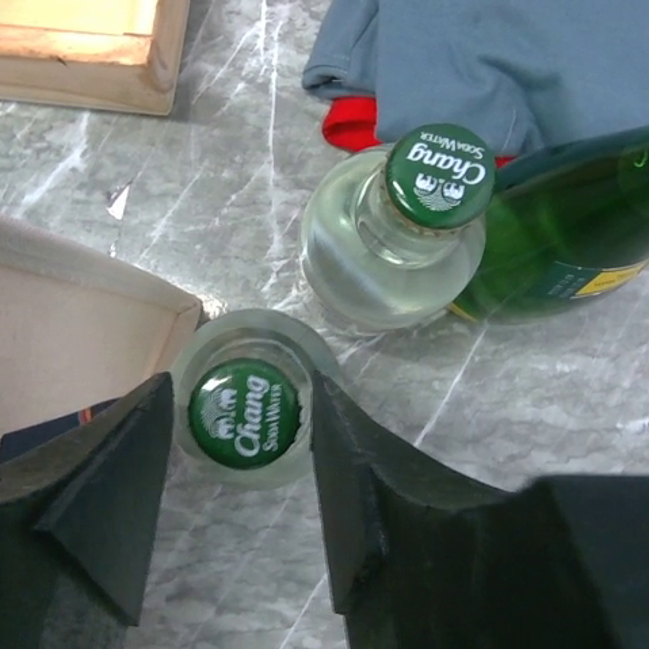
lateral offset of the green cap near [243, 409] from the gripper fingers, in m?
Right by 0.002 metres
